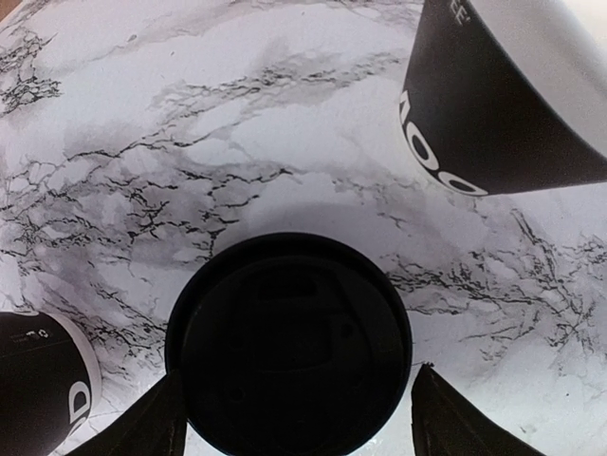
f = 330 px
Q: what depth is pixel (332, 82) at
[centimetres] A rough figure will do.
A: 14 centimetres
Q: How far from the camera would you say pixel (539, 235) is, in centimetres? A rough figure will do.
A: 13 centimetres
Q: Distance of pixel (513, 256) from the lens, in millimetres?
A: 128 millimetres
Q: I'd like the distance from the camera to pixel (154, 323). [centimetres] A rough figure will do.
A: 14 centimetres
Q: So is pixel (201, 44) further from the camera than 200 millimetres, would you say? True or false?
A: False
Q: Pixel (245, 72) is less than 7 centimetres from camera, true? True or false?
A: False
